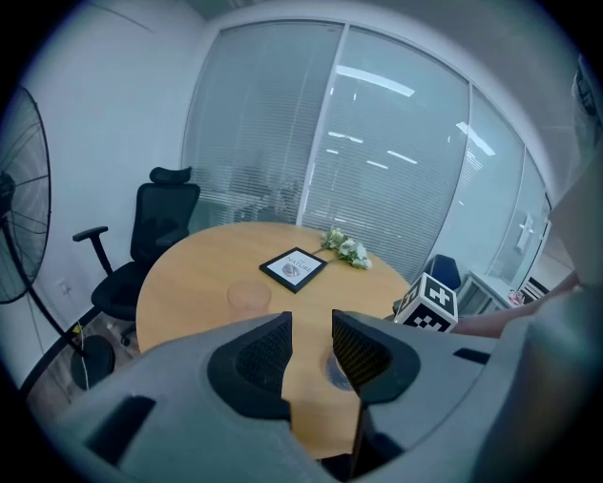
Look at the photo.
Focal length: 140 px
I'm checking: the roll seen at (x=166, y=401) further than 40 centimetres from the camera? I can't find the roll in this picture.
